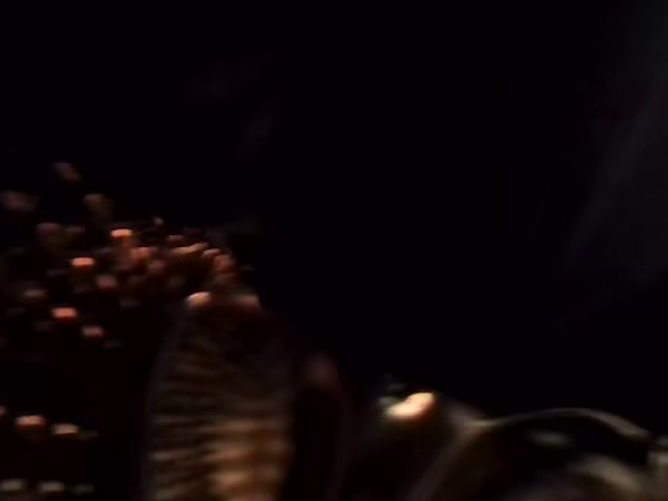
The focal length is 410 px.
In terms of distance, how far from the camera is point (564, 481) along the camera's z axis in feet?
0.205

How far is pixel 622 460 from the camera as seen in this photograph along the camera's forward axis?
6.2 centimetres

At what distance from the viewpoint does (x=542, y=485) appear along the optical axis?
63 millimetres

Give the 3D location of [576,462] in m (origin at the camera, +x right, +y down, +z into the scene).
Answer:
(0.036, 0.031, 0.063)

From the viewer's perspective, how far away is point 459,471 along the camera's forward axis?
6.3cm

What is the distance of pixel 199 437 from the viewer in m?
0.057

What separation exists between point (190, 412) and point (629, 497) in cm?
6.2

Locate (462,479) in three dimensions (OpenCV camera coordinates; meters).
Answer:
(0.019, 0.034, 0.063)

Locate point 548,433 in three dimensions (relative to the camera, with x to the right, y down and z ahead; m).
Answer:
(0.033, 0.028, 0.066)

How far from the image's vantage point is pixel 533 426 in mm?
66

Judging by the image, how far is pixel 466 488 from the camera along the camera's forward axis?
63 millimetres

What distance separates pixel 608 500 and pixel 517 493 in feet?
0.038

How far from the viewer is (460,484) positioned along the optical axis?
6.2 cm

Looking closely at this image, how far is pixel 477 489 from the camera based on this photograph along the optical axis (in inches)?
2.49

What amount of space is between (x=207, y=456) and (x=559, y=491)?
5.1 centimetres
